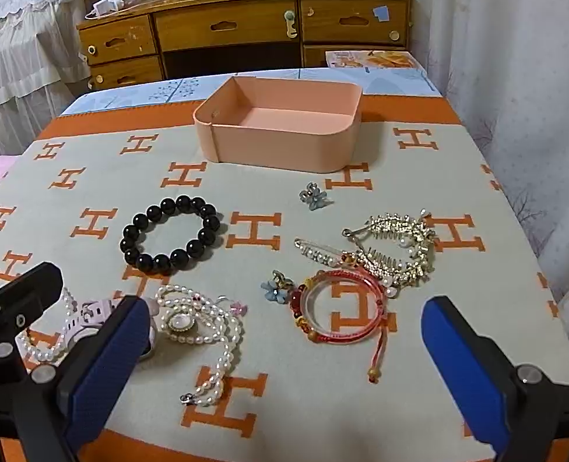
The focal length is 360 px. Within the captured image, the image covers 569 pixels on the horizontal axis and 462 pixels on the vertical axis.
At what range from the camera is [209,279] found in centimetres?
27.4

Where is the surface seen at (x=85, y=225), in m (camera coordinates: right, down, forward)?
(-0.205, -0.002, 0.329)

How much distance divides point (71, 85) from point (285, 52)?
0.897 metres

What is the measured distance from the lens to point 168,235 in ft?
1.020

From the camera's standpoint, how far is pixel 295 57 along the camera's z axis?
3.544 ft

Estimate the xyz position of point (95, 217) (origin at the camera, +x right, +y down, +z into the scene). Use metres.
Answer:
(-0.198, -0.011, 0.338)

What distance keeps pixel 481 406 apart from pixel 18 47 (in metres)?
1.606

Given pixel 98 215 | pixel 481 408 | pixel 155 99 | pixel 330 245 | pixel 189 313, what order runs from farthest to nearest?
1. pixel 155 99
2. pixel 98 215
3. pixel 330 245
4. pixel 189 313
5. pixel 481 408

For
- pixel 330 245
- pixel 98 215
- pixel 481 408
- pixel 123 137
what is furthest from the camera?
pixel 123 137

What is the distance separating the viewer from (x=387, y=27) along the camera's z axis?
0.929 metres

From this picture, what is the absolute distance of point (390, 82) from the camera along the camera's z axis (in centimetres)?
50.5

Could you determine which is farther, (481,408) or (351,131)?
(351,131)

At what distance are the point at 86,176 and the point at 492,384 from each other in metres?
0.450

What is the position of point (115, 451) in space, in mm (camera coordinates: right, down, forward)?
(-108, 145, 180)

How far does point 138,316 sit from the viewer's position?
10.5cm

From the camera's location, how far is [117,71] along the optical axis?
44.64 inches

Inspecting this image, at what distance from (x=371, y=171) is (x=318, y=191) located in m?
0.071

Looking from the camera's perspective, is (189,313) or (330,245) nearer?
(189,313)

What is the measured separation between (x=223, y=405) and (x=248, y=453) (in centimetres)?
3.5

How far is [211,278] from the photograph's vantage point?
0.275 metres

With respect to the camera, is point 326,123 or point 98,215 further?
point 326,123

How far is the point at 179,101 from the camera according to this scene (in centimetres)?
50.9

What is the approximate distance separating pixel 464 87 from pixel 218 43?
805 mm
